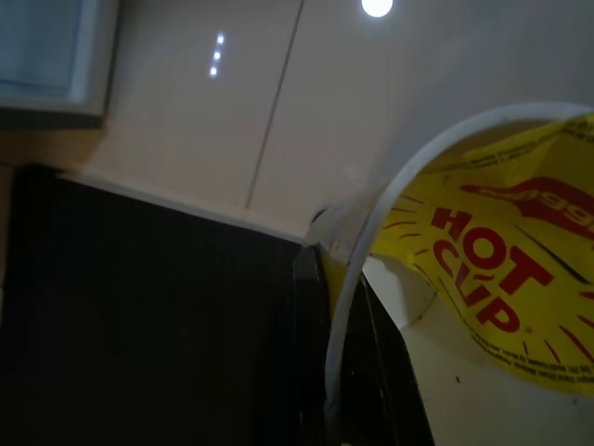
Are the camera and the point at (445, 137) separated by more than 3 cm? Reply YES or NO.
YES

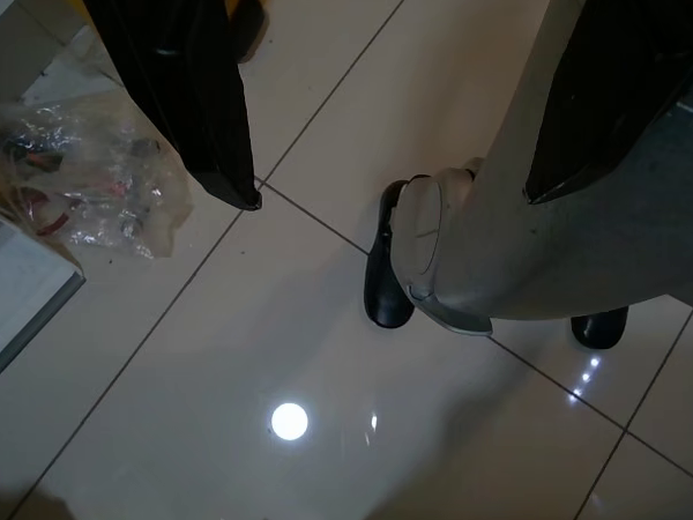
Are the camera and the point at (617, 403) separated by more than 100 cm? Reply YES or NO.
NO

